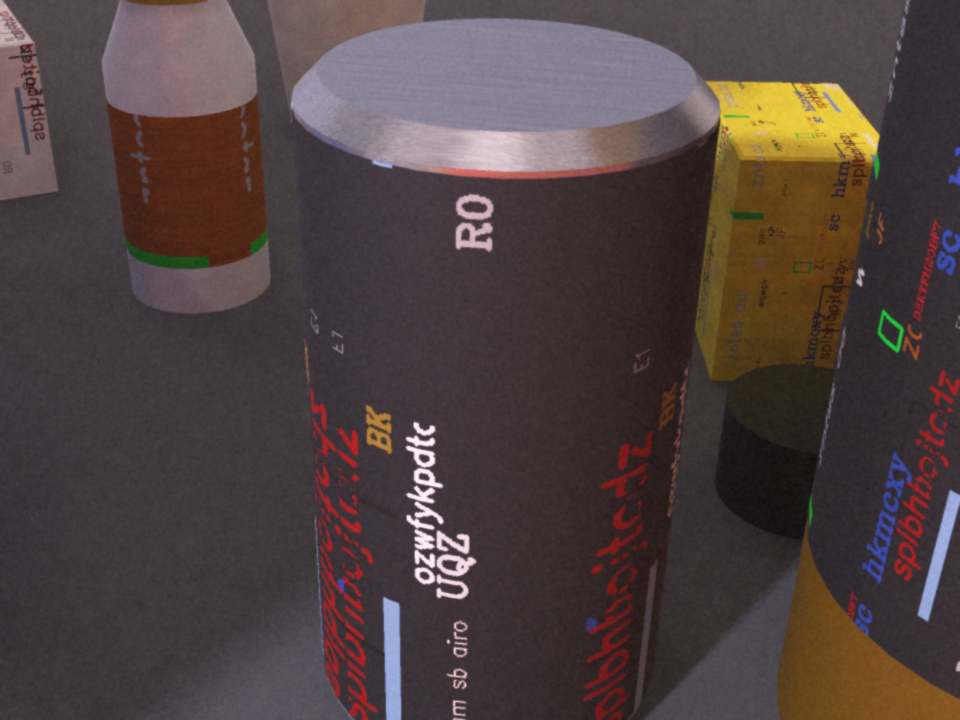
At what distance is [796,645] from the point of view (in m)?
0.228

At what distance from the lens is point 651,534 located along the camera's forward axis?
0.210 meters

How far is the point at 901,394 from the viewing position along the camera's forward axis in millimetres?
182

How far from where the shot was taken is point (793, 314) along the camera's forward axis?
0.336 meters

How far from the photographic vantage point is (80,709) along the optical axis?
0.237 meters

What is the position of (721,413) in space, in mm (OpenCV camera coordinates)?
(65, 14, 333)

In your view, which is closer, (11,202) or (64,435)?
(64,435)

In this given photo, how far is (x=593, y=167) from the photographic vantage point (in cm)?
16.5

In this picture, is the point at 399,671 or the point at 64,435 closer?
the point at 399,671

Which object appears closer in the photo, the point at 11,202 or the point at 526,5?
the point at 11,202

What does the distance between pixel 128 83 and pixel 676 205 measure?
0.708ft

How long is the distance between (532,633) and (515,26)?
0.336 ft

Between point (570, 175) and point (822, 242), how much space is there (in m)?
0.179

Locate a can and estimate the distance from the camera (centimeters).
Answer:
[497,359], 17.7 centimeters

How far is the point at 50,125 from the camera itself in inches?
20.43

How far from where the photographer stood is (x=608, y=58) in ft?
0.640

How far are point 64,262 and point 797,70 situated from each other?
37.4 cm

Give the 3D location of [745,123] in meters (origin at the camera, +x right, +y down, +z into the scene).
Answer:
(0.072, -0.064, 0.336)
